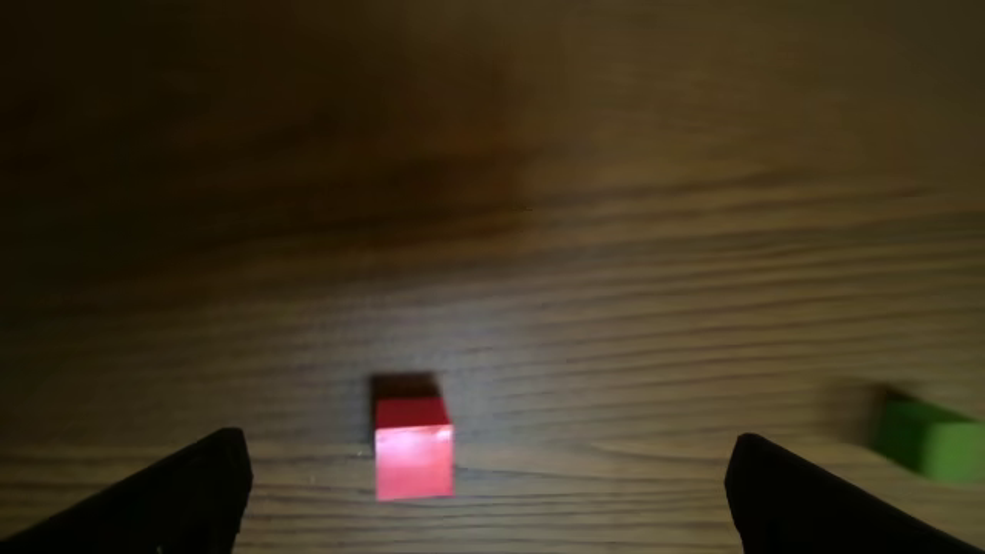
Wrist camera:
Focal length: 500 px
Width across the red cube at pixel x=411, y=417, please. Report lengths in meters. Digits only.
0.026
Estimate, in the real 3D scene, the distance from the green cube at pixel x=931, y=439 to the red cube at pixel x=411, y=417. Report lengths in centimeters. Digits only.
22.0
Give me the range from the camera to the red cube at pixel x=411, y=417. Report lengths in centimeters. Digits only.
17.6
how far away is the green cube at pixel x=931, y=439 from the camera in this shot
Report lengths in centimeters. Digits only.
21.1
